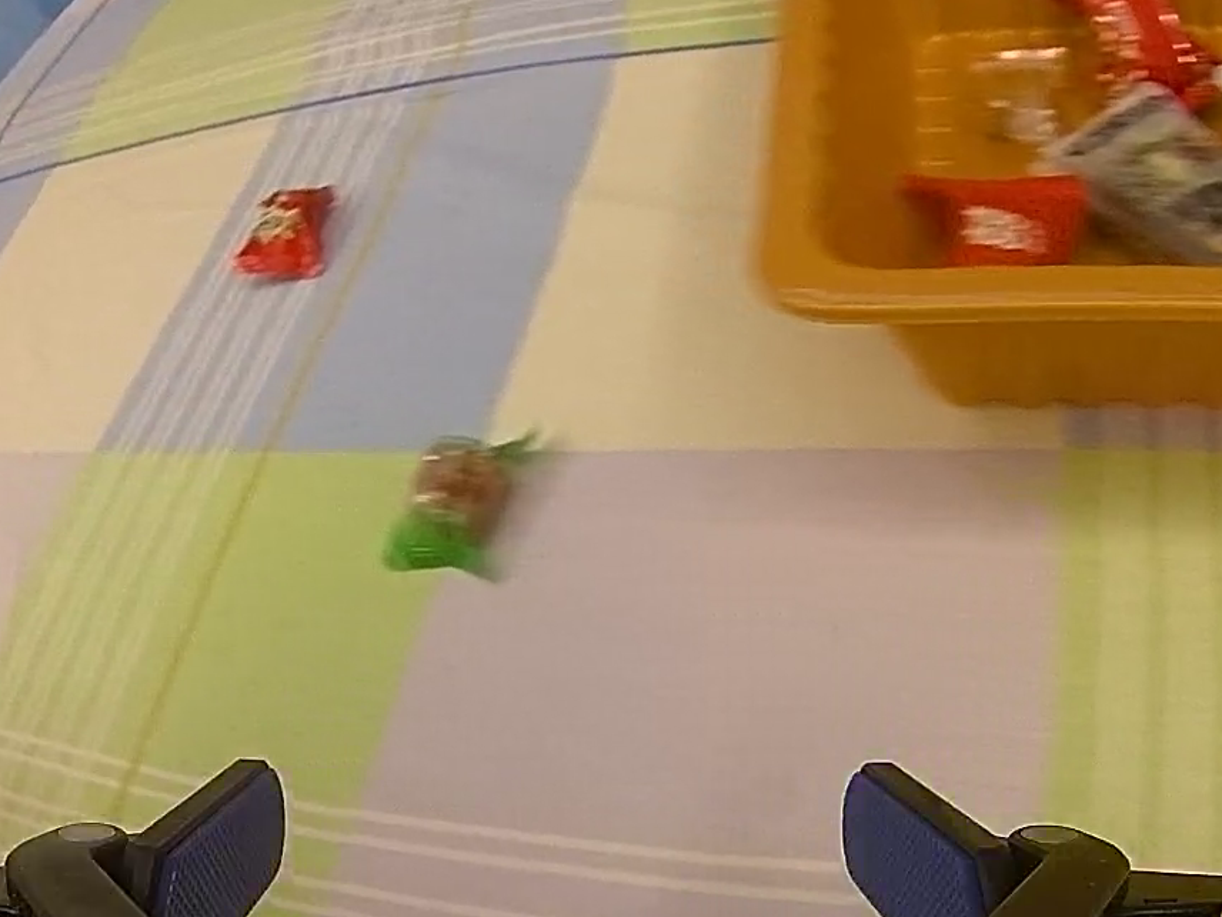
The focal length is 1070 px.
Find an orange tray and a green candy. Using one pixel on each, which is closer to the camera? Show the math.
Orange tray: pixel (854, 293), depth ≈ 18.5 cm
Green candy: pixel (457, 507), depth ≈ 25.9 cm
Compare the depths: 18.5 < 25.9
Closer: orange tray
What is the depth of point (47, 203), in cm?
45.8
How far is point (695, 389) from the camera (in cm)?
27.1
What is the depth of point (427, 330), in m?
0.32
